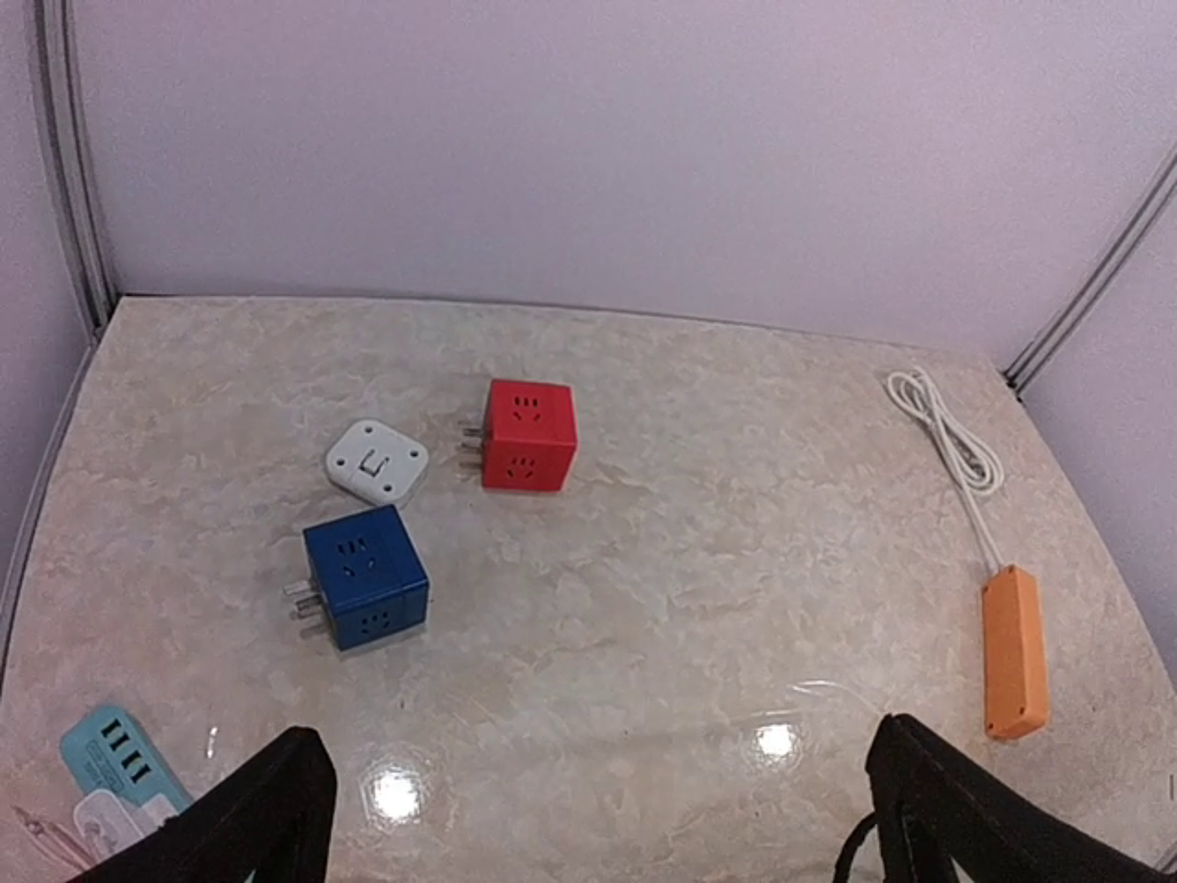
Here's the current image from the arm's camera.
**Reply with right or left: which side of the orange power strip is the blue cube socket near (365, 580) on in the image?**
left

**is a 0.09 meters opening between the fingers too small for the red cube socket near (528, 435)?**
no

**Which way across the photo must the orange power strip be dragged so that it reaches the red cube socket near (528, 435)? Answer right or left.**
left

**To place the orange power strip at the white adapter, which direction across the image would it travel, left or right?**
left

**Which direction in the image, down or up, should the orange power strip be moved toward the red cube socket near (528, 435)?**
up

